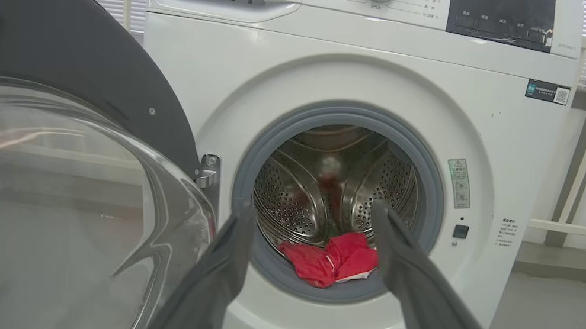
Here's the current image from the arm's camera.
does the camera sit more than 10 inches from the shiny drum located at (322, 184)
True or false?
true
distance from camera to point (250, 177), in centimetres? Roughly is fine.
45
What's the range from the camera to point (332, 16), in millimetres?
386
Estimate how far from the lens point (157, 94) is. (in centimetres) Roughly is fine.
31
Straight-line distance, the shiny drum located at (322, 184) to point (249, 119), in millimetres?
429
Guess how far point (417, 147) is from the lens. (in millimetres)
416
